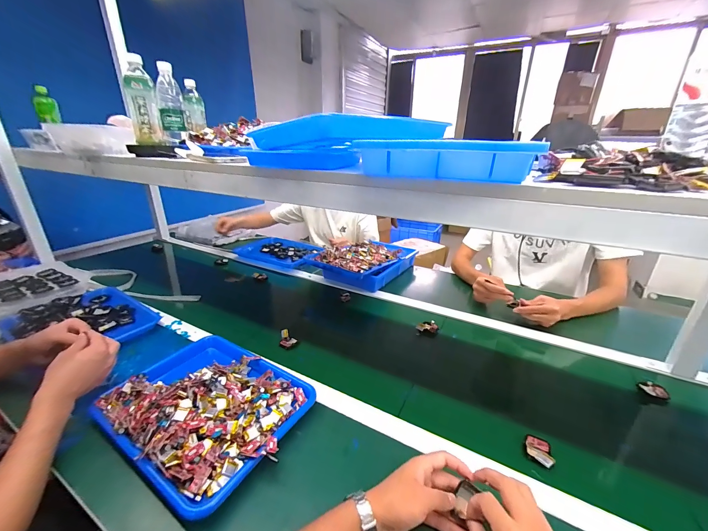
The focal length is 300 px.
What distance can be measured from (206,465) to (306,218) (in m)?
1.12

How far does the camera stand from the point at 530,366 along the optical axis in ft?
3.63

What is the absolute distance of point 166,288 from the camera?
142.9 cm

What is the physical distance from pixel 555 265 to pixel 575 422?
535 millimetres

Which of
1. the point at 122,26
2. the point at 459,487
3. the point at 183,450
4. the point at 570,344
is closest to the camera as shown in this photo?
the point at 459,487

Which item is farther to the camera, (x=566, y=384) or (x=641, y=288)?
(x=641, y=288)

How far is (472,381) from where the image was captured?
3.880 feet

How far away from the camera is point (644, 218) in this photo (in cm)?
29.7

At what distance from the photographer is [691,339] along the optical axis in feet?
1.98

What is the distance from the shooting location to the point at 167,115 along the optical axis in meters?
0.75

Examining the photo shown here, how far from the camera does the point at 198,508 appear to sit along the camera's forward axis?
37.5 cm

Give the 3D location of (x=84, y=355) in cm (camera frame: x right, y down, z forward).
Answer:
(-44.9, 14.9, 49.5)

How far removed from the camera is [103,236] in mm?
1771

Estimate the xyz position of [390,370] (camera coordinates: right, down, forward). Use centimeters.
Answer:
(15.4, 44.5, 125.5)

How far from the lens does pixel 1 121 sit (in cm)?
91.6

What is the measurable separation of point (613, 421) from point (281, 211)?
1.46 metres

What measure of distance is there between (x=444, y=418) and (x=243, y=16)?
247.3cm

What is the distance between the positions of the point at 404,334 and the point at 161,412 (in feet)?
3.03

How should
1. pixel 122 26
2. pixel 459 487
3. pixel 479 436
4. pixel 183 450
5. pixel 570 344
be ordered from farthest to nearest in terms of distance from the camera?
pixel 122 26
pixel 570 344
pixel 479 436
pixel 183 450
pixel 459 487

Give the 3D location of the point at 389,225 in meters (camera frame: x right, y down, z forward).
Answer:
(0.335, -0.380, 2.810)

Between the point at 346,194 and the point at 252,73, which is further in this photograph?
the point at 252,73

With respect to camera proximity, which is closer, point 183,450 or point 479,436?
point 183,450

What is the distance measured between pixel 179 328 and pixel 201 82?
153.9cm
